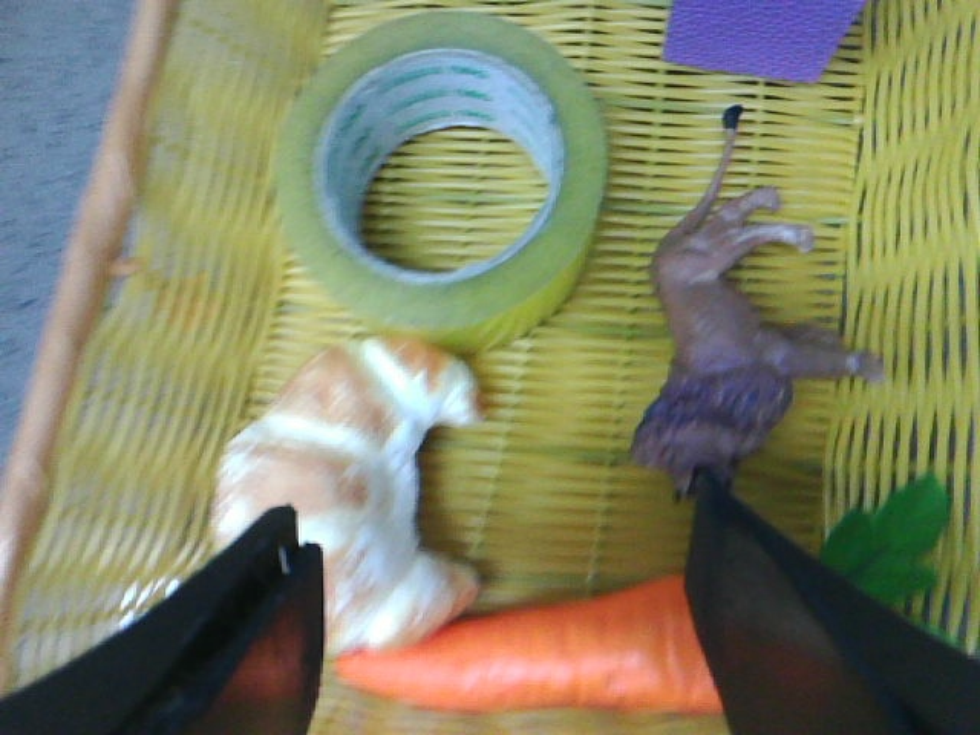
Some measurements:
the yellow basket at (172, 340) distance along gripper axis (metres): 0.148
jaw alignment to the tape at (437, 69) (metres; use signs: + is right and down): [-0.021, -0.070]
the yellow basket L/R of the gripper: left
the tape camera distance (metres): 0.266
